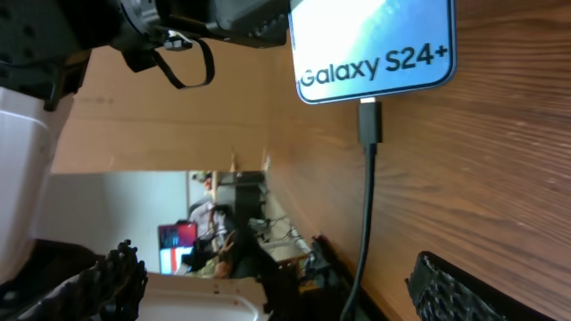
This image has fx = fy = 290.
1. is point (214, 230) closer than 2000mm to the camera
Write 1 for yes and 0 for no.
0
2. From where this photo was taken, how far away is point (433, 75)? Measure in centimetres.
12.0cm.
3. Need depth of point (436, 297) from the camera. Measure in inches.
3.2in.
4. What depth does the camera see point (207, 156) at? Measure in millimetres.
880mm.
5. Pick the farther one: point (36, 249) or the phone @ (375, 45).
Point (36, 249).
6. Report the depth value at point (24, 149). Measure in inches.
8.6in.
